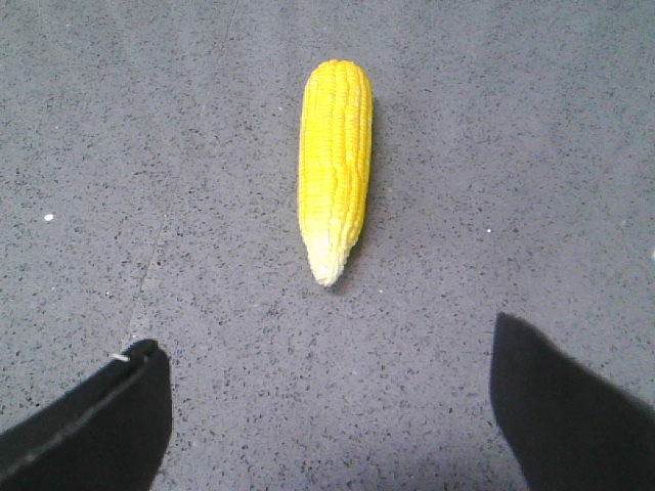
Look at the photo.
* **Wrist camera up/down from the tool axis toward the corn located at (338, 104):** up
* **camera range to the corn (mm):** 346
* **TCP lateral offset to the corn (mm; count right as positive):** 5
